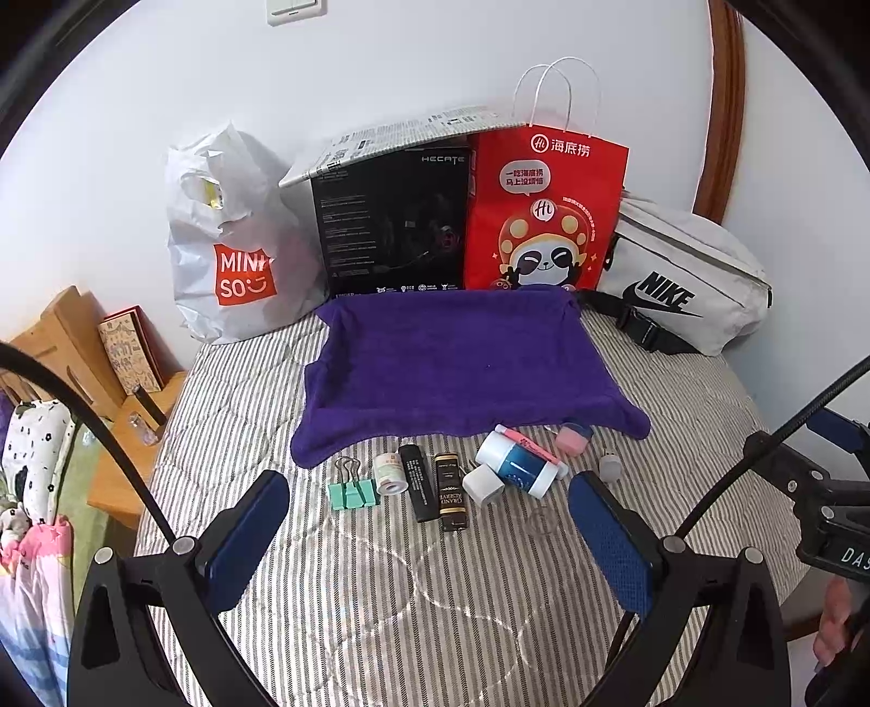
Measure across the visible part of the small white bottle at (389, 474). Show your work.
Physical size ≈ 4.0 cm
Endpoints: (384, 453), (394, 495)
Apparent size = √((394 − 384)² + (495 − 453)²) = 43 px
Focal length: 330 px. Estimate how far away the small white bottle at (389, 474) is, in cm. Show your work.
Depth = focal length × physical size ÷ apparent size = 330 × 4.0 ÷ 43 = 30.7 cm
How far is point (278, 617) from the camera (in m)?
0.212
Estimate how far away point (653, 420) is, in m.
0.351
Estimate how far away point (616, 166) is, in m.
0.353
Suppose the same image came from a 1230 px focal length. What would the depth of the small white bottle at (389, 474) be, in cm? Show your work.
Depth = focal length × physical size ÷ apparent size = 1230 × 4.0 ÷ 43 = 114.4 cm
